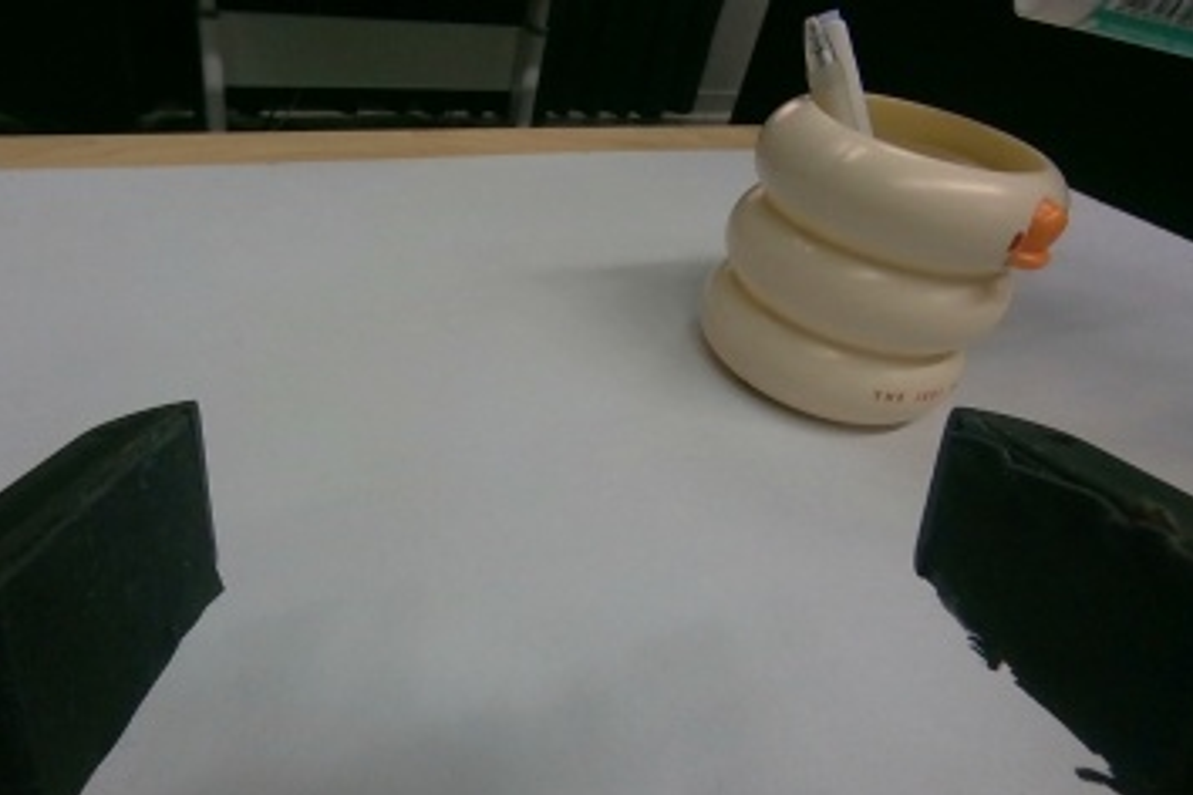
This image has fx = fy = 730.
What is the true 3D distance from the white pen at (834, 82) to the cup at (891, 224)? Measured point to point, the white pen at (834, 82) and the cup at (891, 224) are 6.2 cm apart.
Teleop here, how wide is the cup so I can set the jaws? To fit around the cup, the fingers should spread 9.6 cm.
